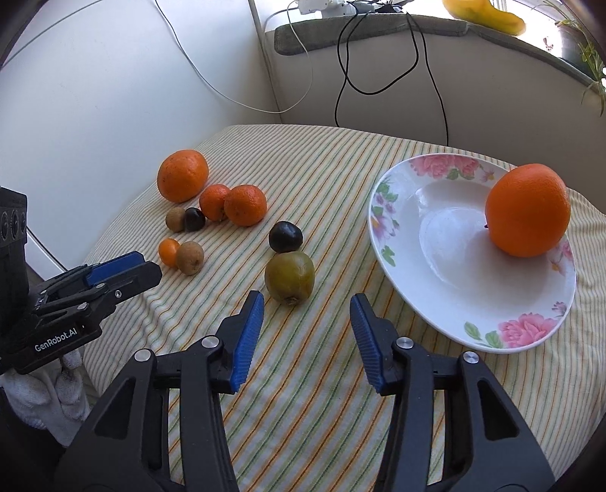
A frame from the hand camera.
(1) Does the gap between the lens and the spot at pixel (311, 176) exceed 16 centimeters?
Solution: yes
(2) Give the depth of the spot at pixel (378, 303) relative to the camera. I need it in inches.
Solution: 5.4 inches
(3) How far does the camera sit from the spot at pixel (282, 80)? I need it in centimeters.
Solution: 46.4 centimeters
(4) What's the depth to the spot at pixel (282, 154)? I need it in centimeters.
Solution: 28.3 centimeters
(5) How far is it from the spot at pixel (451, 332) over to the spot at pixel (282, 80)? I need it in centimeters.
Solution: 58.2 centimeters
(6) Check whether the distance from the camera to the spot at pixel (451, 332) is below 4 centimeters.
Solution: no
